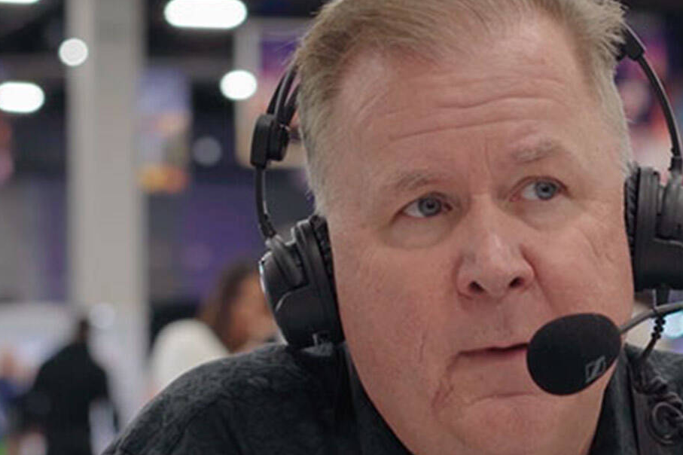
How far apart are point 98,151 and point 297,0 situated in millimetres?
3504

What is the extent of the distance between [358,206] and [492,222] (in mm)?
117

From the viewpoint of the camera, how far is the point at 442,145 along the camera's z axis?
1.01m

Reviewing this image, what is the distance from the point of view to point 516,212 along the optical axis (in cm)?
101

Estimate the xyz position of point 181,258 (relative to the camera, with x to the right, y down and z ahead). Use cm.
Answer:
(-253, 50, 2058)

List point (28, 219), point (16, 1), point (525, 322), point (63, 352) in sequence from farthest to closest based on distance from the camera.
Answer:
point (28, 219)
point (16, 1)
point (63, 352)
point (525, 322)

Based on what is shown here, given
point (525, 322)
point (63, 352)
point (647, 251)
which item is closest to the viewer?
point (525, 322)

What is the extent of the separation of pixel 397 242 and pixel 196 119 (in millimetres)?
19177

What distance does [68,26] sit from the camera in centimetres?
1319

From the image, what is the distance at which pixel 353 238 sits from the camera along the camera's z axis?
1.06m

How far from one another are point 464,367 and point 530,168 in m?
0.16

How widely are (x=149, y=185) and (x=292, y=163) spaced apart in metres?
5.74

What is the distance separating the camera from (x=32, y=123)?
19453mm

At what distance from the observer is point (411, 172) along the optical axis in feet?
3.33

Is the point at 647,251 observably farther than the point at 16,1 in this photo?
No

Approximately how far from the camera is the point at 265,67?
8009mm

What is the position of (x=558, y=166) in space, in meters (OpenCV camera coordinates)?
(0.17, -0.05, 1.02)

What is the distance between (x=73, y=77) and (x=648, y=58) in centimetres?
1104

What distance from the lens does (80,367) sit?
7.18 metres

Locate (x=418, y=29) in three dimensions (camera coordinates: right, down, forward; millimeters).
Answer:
(61, -157, 1031)

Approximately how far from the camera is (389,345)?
1015 mm

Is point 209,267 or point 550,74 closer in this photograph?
point 550,74
